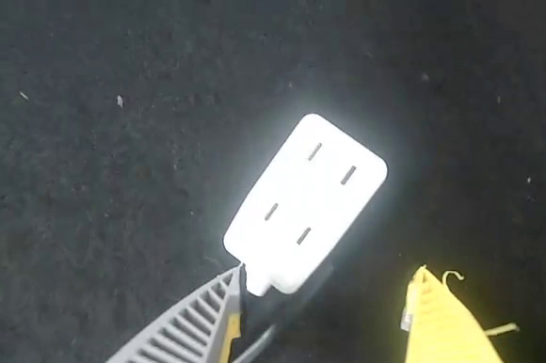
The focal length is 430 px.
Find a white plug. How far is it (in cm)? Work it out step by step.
Position in the image: (323, 176)
Edge pixels: (256, 182), (337, 241)
Span in the image = sqrt((337 - 256)^2 + (241 - 182)^2) = 100 px
Physical span: about 3.2 cm
Depth = focal length * physical span / span in the image = 430 * 3.2 / 100 = 13.8 cm
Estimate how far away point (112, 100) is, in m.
0.155
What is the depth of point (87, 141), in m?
0.155
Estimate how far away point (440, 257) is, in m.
0.139
